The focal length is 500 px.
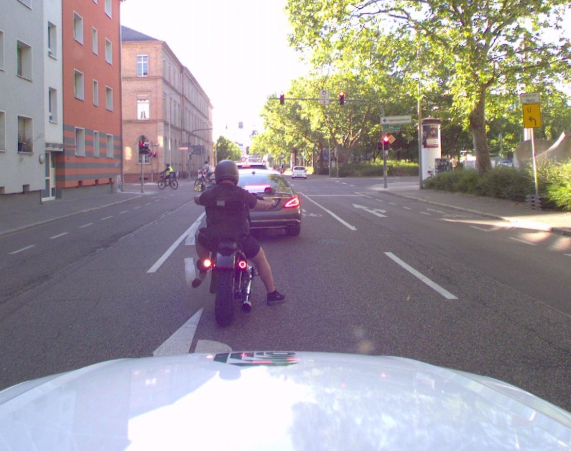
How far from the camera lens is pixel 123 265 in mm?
7840

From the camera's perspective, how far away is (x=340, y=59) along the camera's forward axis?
23189mm

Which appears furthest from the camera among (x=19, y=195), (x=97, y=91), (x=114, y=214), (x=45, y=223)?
(x=97, y=91)

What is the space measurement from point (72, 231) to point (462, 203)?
1316 cm

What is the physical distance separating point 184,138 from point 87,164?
35.9 m

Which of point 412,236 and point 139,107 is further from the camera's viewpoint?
point 139,107

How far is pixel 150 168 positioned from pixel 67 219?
3307 centimetres

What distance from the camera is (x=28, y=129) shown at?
18.1 meters

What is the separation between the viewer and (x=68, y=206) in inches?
756

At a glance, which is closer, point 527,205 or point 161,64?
point 527,205

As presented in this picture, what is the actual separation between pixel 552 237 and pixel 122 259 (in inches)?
336

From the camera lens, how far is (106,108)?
2736cm

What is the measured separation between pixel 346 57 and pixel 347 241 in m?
16.2

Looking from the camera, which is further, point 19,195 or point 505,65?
point 505,65

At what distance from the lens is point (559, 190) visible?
14780 millimetres

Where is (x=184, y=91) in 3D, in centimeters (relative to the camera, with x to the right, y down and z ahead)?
(-1252, -1632, 5886)

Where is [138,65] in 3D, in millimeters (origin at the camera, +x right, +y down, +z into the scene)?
(-14539, -15486, 46368)

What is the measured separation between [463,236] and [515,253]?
205 centimetres

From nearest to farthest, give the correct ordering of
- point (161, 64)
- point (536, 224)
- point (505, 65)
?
point (536, 224), point (505, 65), point (161, 64)

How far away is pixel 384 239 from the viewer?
10430 millimetres

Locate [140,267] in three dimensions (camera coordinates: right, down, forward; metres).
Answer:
(-2.27, 0.61, 7.70)

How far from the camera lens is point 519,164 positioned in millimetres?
18158

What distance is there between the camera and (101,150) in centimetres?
2648
